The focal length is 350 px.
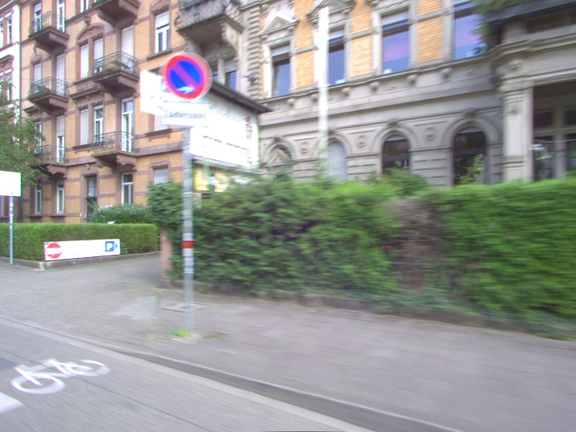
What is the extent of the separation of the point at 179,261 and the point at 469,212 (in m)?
5.66

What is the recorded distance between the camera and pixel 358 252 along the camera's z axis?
5626 millimetres

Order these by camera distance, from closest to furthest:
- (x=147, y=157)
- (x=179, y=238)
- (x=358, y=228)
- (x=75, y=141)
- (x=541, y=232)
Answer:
(x=541, y=232) → (x=358, y=228) → (x=179, y=238) → (x=147, y=157) → (x=75, y=141)

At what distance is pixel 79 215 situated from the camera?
20508mm

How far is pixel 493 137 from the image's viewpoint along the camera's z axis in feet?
32.4

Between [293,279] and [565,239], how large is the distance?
3.96m

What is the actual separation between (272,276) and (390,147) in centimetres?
785

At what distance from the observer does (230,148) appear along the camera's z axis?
30.1 feet

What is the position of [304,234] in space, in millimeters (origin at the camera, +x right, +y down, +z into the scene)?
(296, 322, 6165)

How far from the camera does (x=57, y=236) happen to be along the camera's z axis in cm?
1149

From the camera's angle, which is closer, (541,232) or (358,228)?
(541,232)

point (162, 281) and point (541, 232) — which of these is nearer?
point (541, 232)

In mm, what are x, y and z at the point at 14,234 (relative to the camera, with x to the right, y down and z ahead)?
(-9176, 591, 12199)

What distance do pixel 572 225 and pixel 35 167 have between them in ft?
82.1

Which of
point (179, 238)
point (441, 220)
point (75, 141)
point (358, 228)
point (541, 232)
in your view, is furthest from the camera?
point (75, 141)

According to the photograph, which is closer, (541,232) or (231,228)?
(541,232)

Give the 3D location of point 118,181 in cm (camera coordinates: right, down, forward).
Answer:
(-877, -172, 1870)

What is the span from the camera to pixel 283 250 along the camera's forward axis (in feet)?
21.1

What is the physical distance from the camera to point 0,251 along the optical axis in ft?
43.1

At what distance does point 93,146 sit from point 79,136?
166 centimetres

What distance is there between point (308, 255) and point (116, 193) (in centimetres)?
1589

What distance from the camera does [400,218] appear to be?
212 inches

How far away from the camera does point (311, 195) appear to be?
20.2 feet
